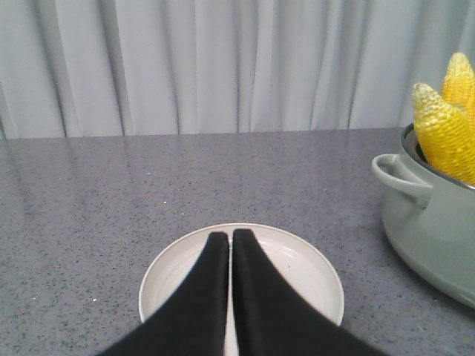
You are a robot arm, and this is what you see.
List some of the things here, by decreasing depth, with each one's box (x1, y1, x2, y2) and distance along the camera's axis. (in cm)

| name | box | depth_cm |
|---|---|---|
| white curtain | [0, 0, 475, 138] | 70.7 |
| yellow corn cob | [441, 53, 475, 135] | 42.4 |
| white plate | [139, 223, 344, 356] | 39.9 |
| gray-green pot | [372, 124, 475, 308] | 34.7 |
| yellow corn cob | [413, 83, 475, 185] | 33.1 |

